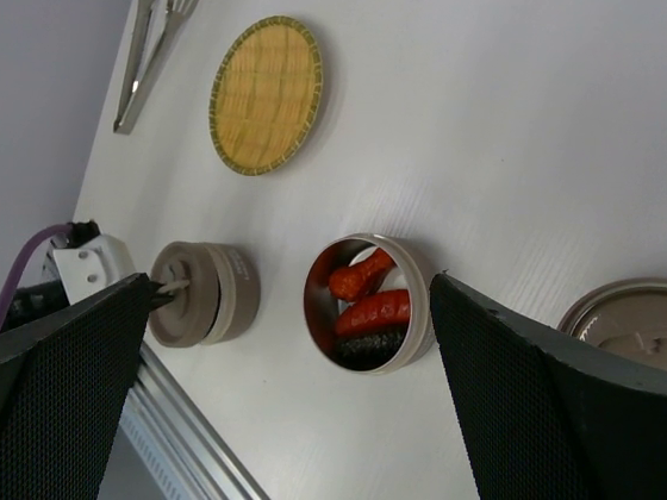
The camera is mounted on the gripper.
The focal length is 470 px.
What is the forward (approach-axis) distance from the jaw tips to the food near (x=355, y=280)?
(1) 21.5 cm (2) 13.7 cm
(2)
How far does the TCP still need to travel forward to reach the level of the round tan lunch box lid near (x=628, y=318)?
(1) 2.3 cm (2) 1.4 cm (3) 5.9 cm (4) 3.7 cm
(3)
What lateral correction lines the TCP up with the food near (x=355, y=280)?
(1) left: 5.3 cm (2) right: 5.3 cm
(2)
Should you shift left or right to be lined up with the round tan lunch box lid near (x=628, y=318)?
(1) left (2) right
(2)
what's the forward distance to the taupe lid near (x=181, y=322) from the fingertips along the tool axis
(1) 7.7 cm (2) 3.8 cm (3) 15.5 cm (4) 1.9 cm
(3)
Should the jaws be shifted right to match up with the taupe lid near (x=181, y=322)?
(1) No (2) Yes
(1)
